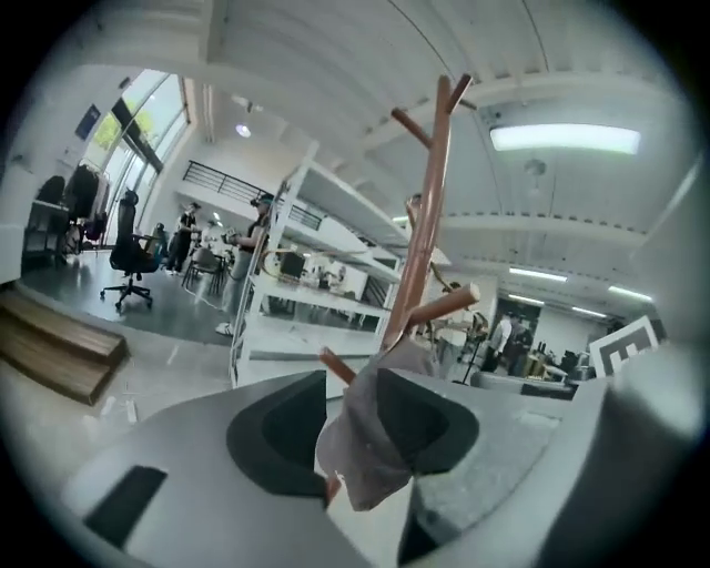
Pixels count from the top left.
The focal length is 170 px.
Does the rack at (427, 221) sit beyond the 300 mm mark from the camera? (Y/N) N
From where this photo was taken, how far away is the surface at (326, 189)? 118.2 cm
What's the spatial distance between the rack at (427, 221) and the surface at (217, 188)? 721.1 cm
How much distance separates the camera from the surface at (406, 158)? 180.6 cm
